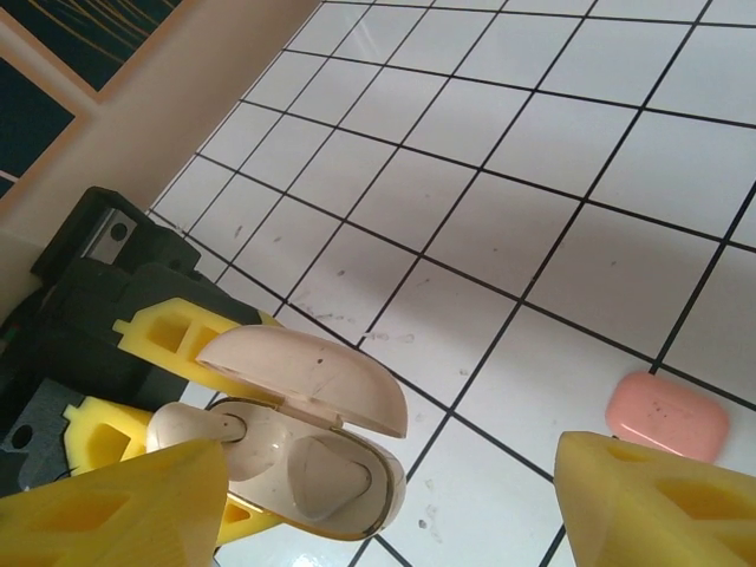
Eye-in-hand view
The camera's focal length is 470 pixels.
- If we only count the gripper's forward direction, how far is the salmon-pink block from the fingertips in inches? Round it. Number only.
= 6
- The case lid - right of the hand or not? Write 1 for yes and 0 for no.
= 0
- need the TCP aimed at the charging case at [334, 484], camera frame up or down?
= down
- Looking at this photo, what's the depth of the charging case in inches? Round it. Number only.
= 4
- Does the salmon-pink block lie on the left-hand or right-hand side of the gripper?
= right
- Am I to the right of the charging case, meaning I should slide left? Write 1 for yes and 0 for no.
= 1
